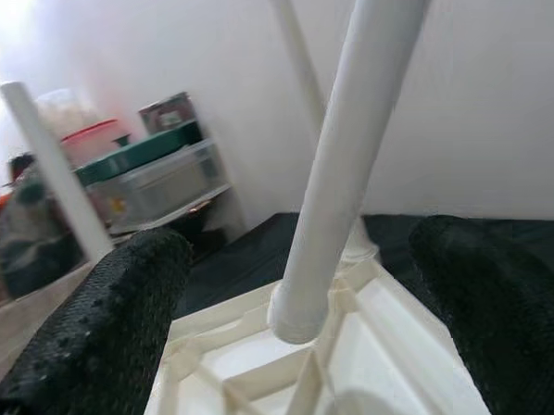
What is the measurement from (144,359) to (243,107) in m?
0.819

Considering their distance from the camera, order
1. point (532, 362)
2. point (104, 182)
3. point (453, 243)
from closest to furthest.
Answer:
point (532, 362) < point (453, 243) < point (104, 182)

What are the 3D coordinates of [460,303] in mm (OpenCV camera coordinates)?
(39, 20, 80)

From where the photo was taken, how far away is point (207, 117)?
0.927m

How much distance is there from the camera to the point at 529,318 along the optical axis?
2.46 inches

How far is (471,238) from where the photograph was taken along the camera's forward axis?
0.081 metres

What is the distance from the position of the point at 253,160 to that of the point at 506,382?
0.848 meters

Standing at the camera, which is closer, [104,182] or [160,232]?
[160,232]

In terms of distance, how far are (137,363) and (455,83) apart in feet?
1.978

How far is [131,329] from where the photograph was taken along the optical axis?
0.222ft

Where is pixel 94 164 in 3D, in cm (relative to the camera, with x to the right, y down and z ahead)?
(-40.2, -9.5, 83.1)

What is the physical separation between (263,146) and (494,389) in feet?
2.661

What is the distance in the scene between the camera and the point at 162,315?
8.1cm

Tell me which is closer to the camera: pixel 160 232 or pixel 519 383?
pixel 519 383

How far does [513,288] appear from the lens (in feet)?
0.218

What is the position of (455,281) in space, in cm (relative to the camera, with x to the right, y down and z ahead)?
(3.8, 1.6, 8.1)

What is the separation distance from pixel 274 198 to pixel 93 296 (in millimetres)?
841

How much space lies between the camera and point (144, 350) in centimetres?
7.3

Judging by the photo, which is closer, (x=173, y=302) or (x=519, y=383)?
(x=519, y=383)

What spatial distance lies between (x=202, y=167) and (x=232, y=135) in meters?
0.107

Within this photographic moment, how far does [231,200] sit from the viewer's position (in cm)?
100.6

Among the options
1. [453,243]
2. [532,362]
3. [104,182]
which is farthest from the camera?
[104,182]

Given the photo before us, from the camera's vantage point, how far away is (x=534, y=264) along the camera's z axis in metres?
0.069
